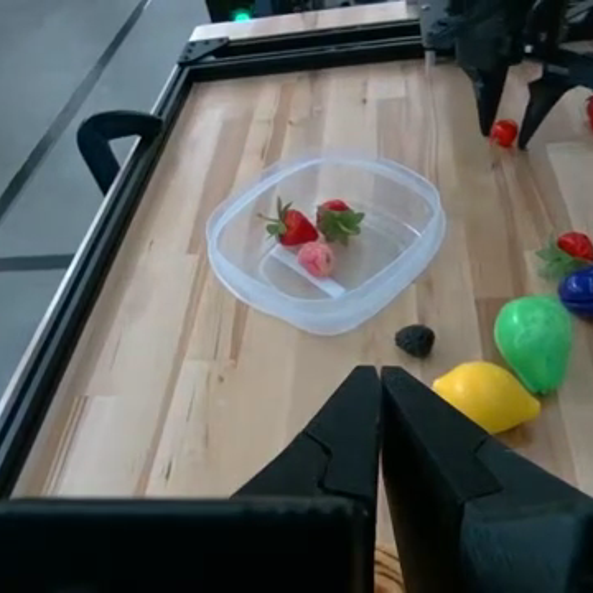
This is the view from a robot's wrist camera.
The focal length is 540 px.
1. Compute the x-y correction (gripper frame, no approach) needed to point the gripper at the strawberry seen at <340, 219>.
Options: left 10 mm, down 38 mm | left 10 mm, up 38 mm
left 10 mm, down 38 mm
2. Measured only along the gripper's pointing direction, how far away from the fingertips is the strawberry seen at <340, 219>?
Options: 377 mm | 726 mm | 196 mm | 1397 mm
377 mm
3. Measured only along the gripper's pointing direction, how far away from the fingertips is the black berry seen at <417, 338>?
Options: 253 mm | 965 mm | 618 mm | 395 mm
253 mm
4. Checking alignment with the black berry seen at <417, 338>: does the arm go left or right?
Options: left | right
right
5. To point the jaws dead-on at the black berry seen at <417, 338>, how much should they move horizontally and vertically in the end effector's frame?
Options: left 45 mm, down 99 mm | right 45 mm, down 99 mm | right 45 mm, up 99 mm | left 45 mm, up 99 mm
right 45 mm, down 99 mm
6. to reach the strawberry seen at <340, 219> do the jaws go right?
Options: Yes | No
No
